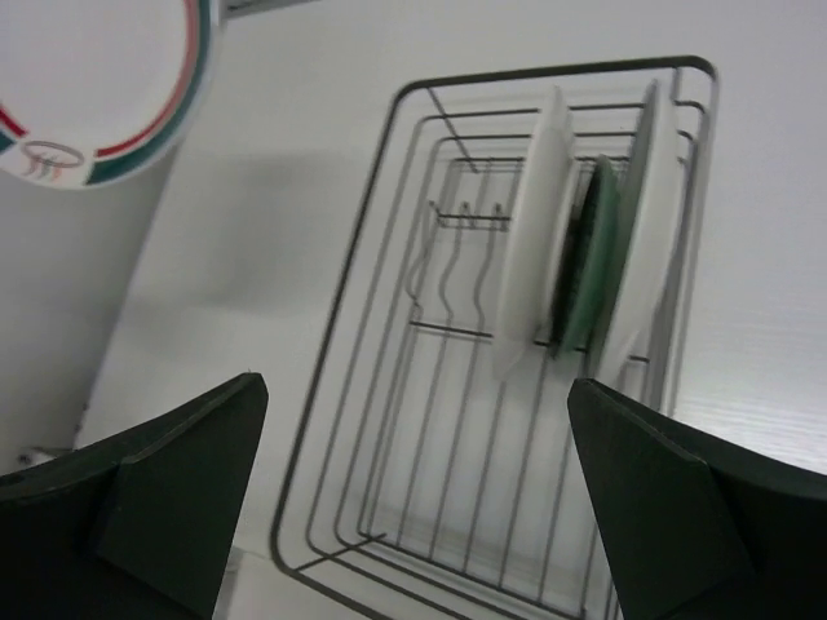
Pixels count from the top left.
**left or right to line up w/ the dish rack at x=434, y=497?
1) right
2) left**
1

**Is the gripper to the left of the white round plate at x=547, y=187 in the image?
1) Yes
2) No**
1

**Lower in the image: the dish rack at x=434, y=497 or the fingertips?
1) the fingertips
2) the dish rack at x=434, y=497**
2

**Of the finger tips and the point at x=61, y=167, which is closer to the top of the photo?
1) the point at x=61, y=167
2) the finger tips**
1

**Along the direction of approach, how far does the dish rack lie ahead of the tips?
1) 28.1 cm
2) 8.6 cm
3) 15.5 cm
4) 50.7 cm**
2

